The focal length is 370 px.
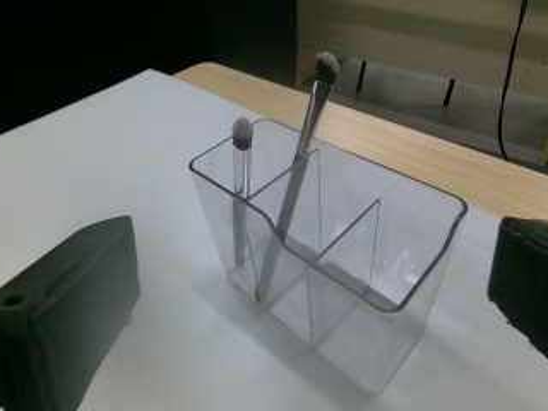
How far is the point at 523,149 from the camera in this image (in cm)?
134.8

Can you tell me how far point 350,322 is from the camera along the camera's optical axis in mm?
164

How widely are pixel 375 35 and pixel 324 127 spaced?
3.849 feet

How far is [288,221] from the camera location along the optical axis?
21.8 centimetres

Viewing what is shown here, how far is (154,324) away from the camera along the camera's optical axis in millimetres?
245

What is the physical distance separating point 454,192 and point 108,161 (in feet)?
1.127

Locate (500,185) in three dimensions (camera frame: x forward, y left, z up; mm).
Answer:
(331, -206, 18)

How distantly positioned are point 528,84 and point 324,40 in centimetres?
79.4

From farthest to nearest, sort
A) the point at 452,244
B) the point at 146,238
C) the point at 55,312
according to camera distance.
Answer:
the point at 146,238, the point at 452,244, the point at 55,312

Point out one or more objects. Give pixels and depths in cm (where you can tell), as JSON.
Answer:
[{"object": "clear plastic holder", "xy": [329, 283]}, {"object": "shorter brush", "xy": [238, 194], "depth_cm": 18.8}, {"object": "longer brush", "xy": [300, 172], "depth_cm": 20.1}]

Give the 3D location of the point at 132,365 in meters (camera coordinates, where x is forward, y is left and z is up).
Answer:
(0.225, 0.085, -0.097)

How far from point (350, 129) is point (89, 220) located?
0.285m

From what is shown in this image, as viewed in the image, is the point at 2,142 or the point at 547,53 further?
the point at 547,53

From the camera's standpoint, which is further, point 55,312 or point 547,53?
point 547,53

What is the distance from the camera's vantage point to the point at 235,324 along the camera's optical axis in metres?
0.238

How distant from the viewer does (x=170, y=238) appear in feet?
0.985

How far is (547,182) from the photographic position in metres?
0.329

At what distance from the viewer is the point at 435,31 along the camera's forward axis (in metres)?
1.253
